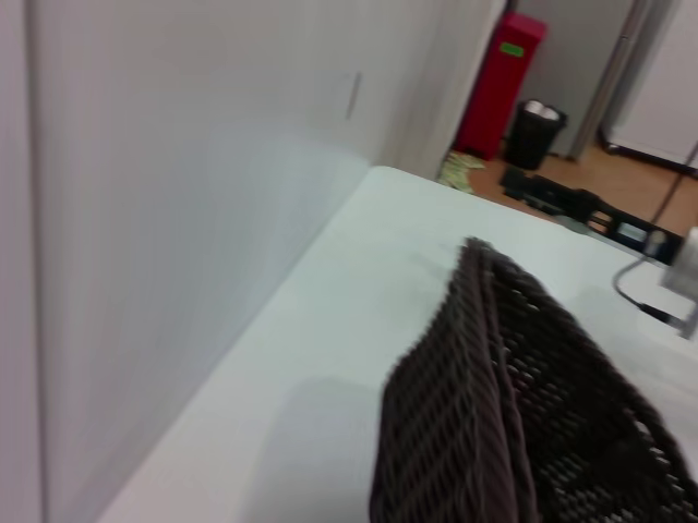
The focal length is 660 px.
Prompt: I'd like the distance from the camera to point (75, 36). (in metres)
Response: 0.19 meters

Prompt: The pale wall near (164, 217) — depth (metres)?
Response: 0.29 meters

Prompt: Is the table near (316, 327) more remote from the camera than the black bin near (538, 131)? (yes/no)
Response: no

